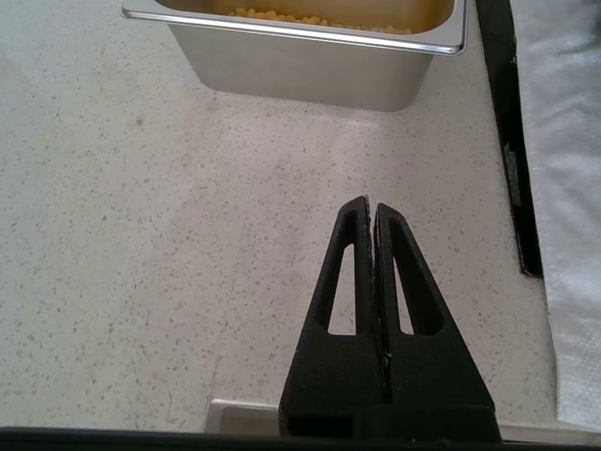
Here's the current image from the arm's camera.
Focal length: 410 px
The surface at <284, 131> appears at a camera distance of 33.6 cm.
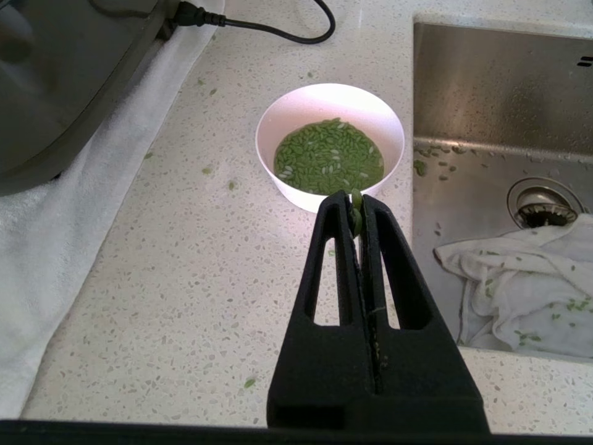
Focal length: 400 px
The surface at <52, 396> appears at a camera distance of 29.7 cm.
